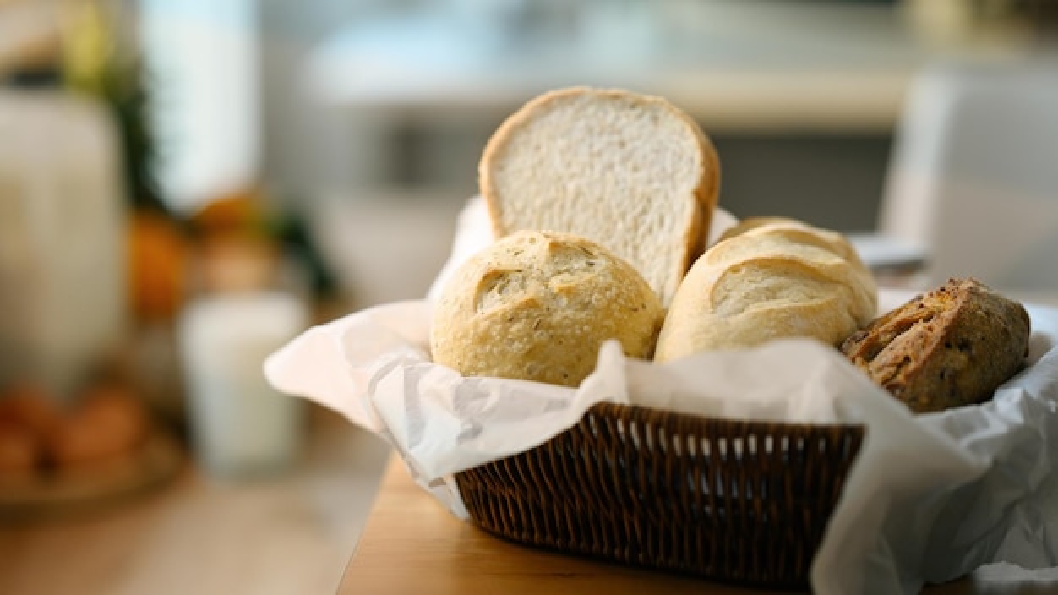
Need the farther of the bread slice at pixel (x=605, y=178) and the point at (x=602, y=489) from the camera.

The bread slice at pixel (x=605, y=178) is the more distant one.

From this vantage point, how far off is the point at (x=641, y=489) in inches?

I'd estimate 30.2 in.

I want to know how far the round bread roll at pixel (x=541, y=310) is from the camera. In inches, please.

It's about 31.3 in away.

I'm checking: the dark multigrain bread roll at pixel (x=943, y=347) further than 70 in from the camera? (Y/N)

N

